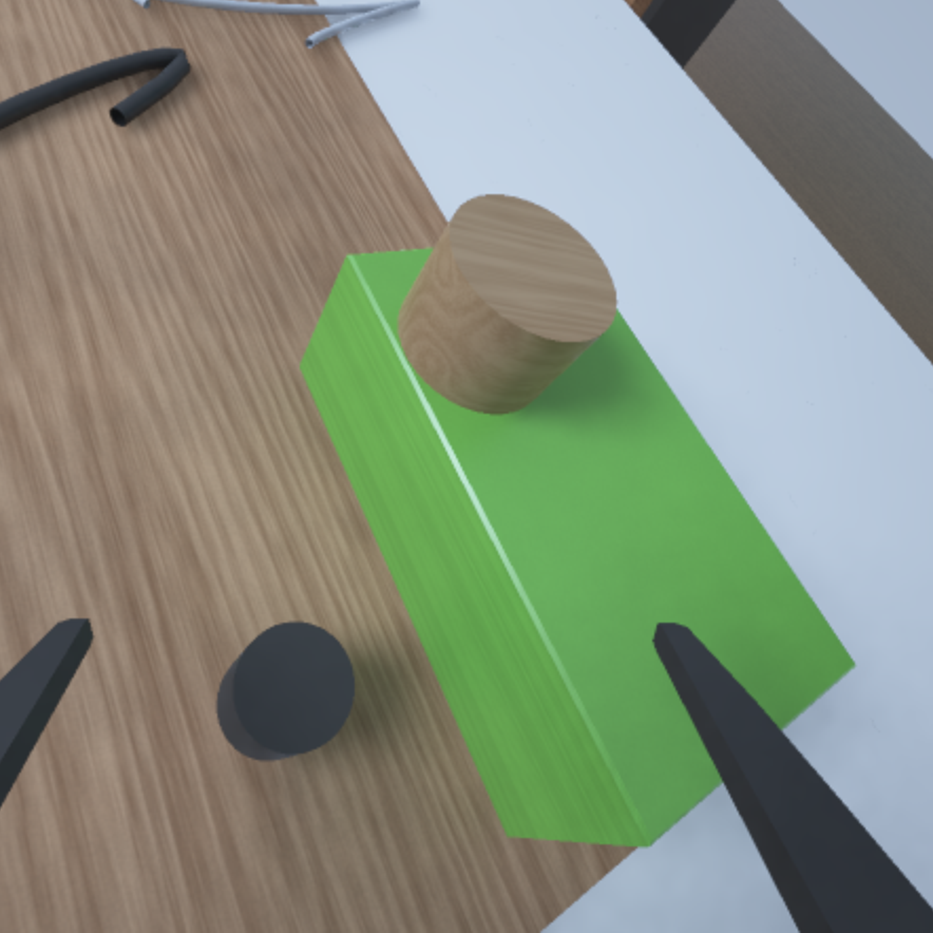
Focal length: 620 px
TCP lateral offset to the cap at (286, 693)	0.017 m to the left
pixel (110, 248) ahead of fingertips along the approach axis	0.113 m
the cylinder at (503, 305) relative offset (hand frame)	0.023 m to the right / 0.038 m up / 0.040 m forward
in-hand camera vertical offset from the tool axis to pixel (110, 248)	0.036 m up
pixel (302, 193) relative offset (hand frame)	0.027 m to the left / 0.046 m up / 0.162 m forward
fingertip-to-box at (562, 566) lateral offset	0.036 m to the right
